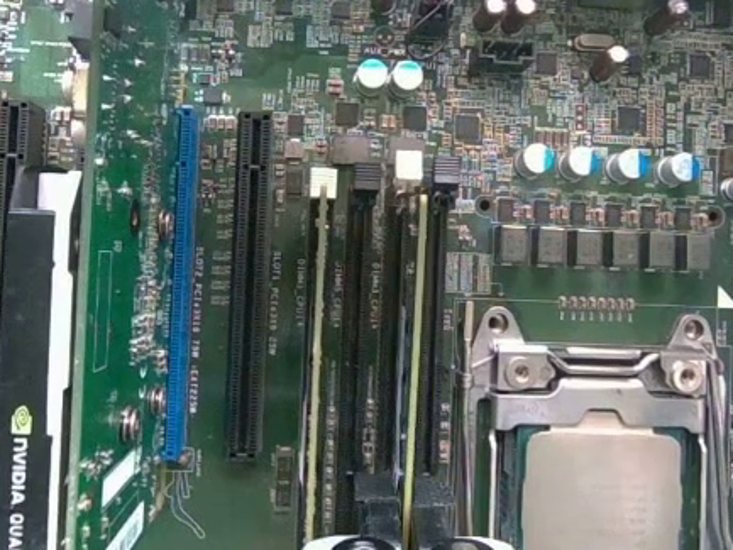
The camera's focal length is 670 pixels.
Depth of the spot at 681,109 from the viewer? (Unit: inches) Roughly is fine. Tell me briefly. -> In this image, the depth of the spot at 681,109 is roughly 8 inches.
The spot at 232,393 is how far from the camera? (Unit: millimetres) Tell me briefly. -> Looking through the camera, the spot at 232,393 is about 177 millimetres away.
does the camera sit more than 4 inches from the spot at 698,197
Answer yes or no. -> Yes
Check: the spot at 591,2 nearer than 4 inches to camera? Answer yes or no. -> No
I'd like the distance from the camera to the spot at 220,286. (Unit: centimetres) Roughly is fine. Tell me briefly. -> The depth of the spot at 220,286 is 18 centimetres.
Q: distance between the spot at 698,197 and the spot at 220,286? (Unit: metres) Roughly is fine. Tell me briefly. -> The real-world distance between the spot at 698,197 and the spot at 220,286 is approximately 0.14 metres.
